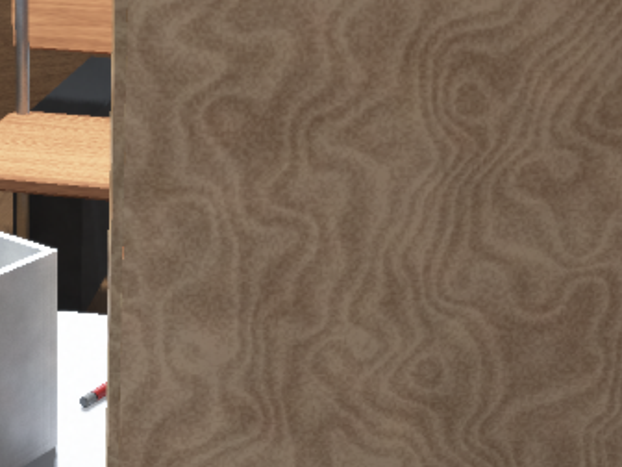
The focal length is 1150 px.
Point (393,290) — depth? About 36.2 cm.
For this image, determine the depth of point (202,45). About 32.4 cm.
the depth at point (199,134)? About 33.4 cm.
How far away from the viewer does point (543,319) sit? About 37.4 cm.
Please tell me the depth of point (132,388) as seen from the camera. About 35.9 cm.
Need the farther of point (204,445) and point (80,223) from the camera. Point (80,223).
